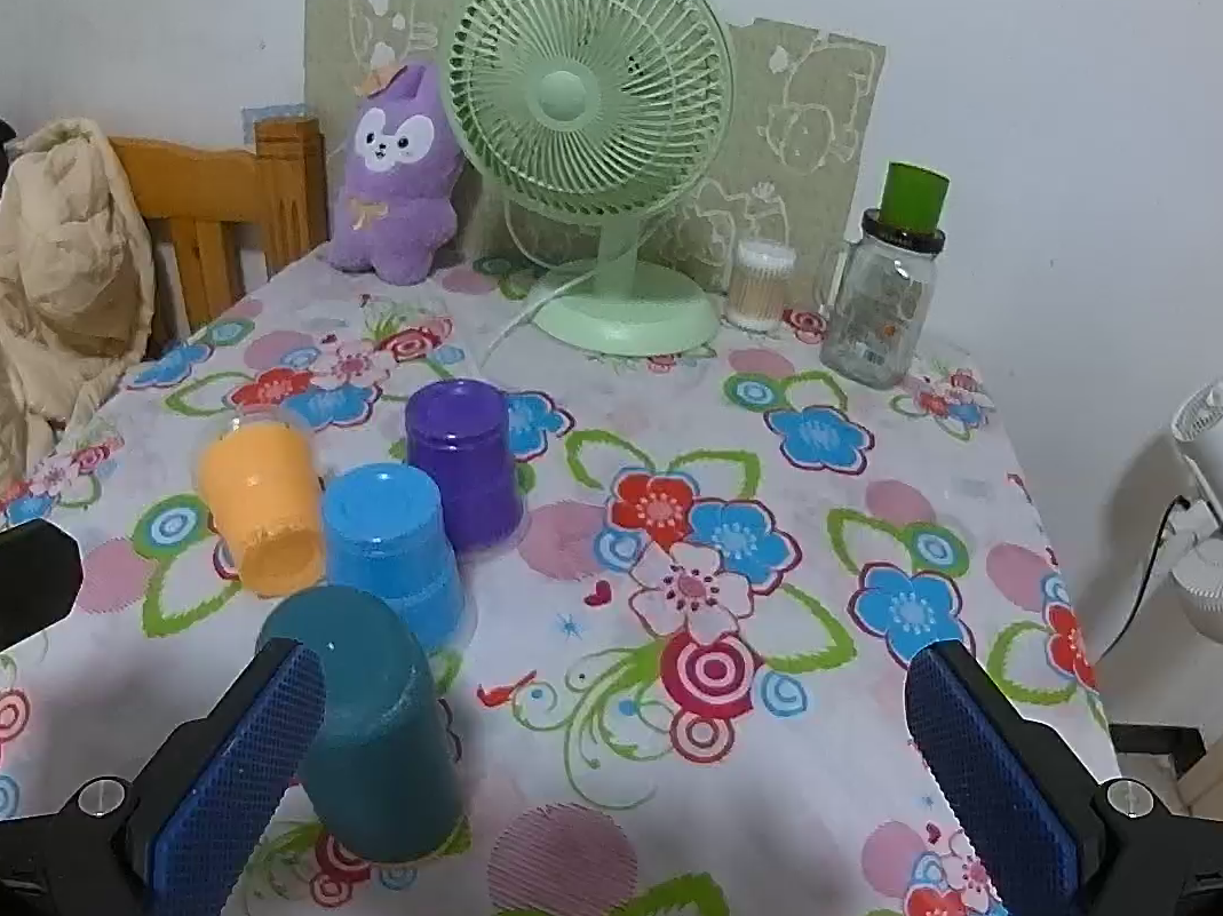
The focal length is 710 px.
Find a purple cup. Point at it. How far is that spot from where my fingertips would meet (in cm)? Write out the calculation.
Where the fingertips would meet: at (619, 639), depth: about 12.9 cm
Purple cup: at (457, 419), depth: about 34.2 cm
Forward = object depth - fingertip depth = 34.2 - 12.9 = 21.3 cm
Right of the fingertips: about -7.8 cm
Down from the fingertips: about -4.9 cm
Straight-line distance = sqrt(forward^2 + right^2 + down^2) = sqrt(21.3^2 + (-7.8)^2 + (-4.9)^2) = 23.2 cm
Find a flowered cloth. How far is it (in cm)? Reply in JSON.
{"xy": [705, 914], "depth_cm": 22.9}
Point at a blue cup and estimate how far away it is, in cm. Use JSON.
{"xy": [380, 511], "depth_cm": 28.4}
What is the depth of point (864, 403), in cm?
55.4
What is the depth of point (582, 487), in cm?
43.2
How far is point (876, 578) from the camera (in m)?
0.392
